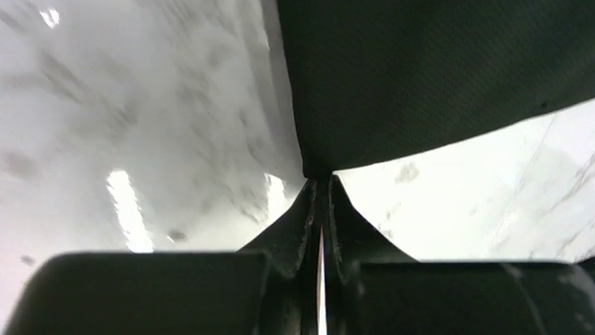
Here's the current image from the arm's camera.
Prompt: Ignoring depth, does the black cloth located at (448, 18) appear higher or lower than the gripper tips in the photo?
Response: higher

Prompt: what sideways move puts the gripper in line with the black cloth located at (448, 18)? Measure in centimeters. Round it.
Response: right 4

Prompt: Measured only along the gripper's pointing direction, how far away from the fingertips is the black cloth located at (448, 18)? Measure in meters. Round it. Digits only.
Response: 0.03

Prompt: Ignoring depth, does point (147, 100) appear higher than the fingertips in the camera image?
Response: yes

